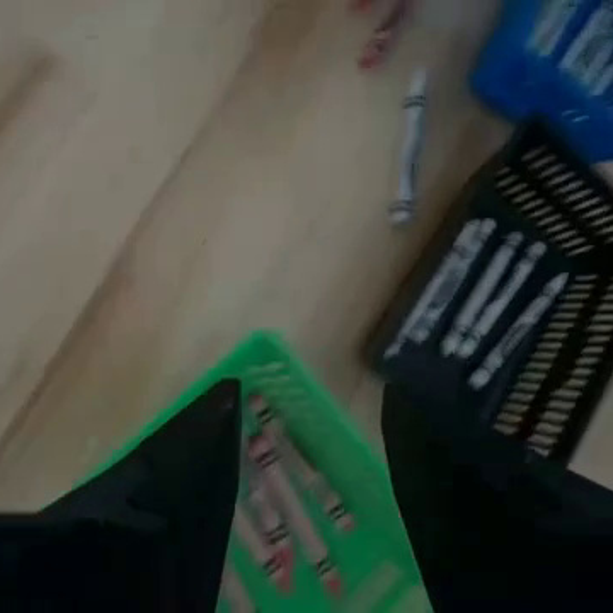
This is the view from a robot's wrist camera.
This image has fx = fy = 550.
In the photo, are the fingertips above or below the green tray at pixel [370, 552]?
above
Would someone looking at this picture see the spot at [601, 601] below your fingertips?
yes
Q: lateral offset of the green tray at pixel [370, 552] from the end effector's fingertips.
right: 43 millimeters
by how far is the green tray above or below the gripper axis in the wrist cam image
down: 156 millimeters
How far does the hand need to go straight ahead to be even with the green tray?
126 millimeters
